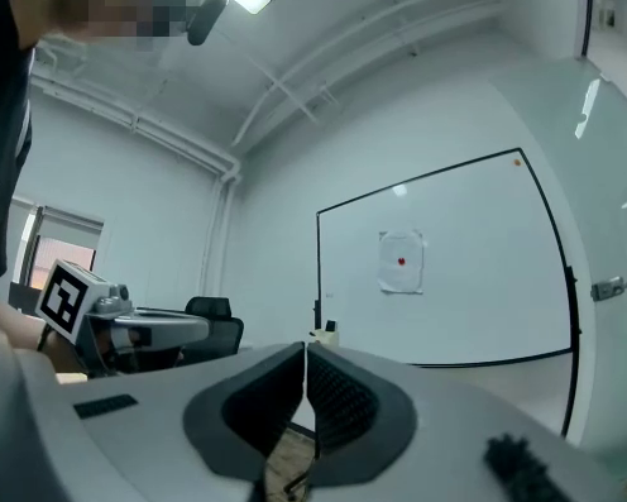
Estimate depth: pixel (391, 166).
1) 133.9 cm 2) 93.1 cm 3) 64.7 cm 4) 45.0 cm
1
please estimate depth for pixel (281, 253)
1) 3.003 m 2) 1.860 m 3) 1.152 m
2
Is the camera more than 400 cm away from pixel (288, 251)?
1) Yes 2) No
2
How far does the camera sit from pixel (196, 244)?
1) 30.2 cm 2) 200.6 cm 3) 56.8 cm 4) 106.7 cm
2
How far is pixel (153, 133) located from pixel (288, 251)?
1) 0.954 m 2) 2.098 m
2
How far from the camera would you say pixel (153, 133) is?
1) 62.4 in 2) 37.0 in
1
